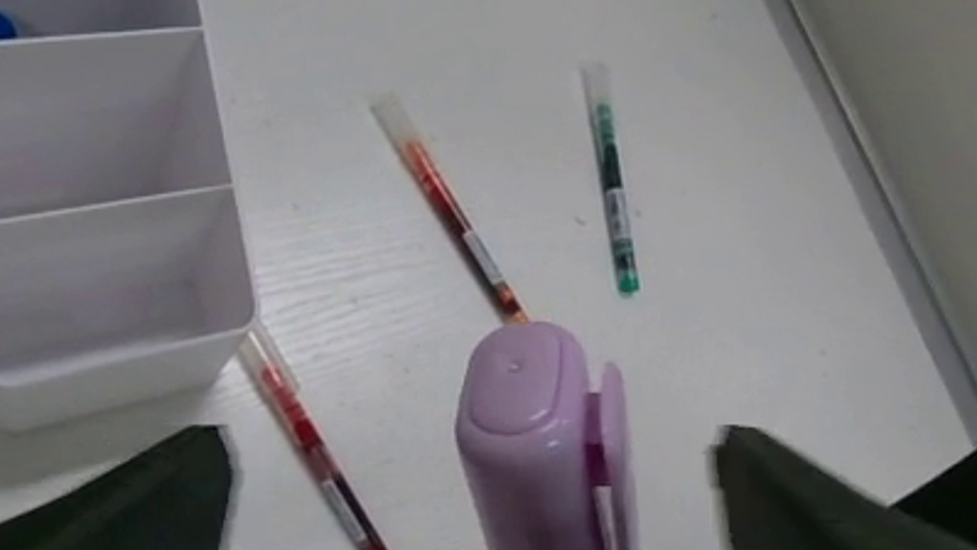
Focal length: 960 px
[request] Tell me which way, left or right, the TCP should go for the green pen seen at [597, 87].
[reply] right
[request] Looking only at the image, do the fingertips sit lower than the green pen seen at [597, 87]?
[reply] yep
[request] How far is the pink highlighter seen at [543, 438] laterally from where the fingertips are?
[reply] 0.4 in right
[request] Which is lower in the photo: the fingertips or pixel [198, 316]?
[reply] the fingertips
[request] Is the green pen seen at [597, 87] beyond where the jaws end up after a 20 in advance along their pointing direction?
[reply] nope
